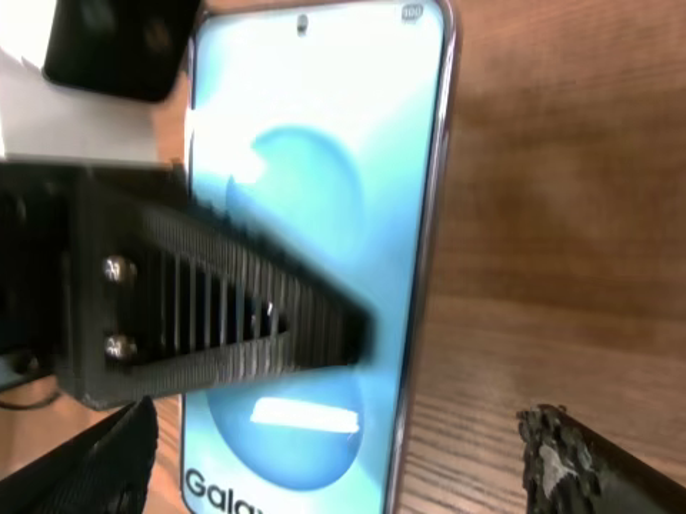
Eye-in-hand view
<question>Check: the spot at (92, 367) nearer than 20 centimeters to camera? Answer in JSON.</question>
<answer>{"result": true}</answer>
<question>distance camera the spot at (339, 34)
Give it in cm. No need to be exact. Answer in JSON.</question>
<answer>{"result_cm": 10}</answer>
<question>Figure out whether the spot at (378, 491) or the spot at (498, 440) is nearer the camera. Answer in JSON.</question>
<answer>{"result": "spot at (378, 491)"}</answer>
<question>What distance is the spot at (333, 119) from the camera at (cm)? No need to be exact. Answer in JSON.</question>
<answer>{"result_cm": 10}</answer>
